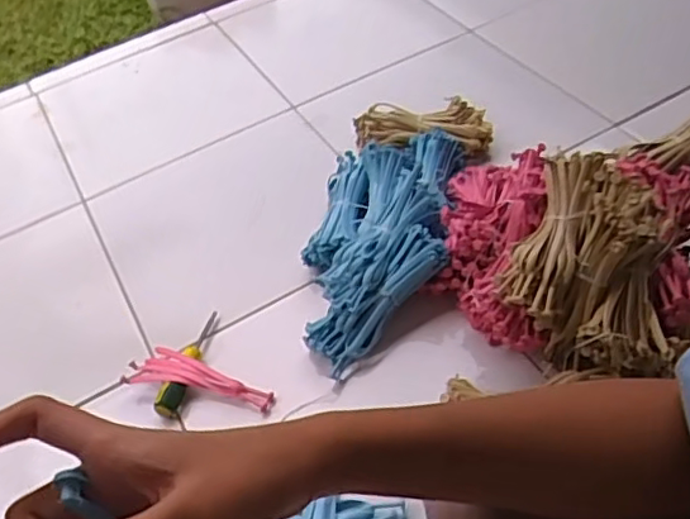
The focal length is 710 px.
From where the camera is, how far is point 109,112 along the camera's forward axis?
143.0cm

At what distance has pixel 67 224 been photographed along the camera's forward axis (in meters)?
1.169

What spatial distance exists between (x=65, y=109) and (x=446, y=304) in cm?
93.1

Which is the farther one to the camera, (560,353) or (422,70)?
(422,70)

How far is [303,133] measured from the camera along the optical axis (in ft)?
3.819

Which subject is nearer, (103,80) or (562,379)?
(562,379)

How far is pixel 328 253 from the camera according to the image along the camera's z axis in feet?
3.071

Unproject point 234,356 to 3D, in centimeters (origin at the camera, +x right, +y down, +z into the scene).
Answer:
(-13.7, 12.1, 89.6)

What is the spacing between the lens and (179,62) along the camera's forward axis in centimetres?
141.1

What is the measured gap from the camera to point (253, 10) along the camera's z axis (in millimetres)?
1502

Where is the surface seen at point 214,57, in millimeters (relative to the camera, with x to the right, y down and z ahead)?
(-259, -403, 1415)

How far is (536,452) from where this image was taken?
322mm

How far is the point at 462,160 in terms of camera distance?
104.2 centimetres

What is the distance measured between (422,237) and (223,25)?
83.9 centimetres

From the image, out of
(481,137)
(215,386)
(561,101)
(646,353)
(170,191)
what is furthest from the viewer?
(561,101)

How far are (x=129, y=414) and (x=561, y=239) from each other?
561mm

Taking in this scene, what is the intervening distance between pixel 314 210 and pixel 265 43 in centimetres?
56.2

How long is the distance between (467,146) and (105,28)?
1338mm

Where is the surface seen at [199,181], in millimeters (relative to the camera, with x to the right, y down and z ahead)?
(-237, -127, 1163)

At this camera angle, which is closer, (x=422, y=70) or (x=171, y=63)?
(x=422, y=70)

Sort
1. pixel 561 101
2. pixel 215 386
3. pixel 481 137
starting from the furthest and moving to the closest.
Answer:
1. pixel 561 101
2. pixel 481 137
3. pixel 215 386

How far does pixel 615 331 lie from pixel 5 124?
1.113m

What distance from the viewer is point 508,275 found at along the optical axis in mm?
775
